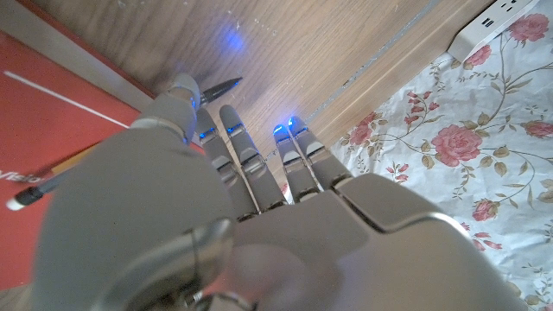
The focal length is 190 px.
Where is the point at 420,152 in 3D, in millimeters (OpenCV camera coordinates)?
(348, -16, 454)

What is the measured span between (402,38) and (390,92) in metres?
0.204

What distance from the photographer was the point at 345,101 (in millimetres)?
379

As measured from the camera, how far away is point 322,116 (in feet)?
1.240

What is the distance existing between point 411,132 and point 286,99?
1.250 ft

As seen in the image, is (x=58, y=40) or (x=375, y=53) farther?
(x=375, y=53)

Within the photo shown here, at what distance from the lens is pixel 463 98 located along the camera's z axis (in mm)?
441

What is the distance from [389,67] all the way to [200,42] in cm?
36.5

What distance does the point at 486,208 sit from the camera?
38.4 cm

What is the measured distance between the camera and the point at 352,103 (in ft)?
1.336

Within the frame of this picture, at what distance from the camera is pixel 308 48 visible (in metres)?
0.213

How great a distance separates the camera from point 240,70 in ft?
0.612

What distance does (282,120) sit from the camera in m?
0.306

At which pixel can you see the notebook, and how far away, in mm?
(52,121), 98 mm

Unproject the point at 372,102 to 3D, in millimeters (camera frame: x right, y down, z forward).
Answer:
(248, -130, 476)

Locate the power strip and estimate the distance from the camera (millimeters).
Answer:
(497, 21), 383 millimeters

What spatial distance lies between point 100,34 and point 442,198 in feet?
1.922

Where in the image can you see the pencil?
[32, 194]

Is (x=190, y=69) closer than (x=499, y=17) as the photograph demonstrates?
Yes

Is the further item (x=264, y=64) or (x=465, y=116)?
(x=465, y=116)
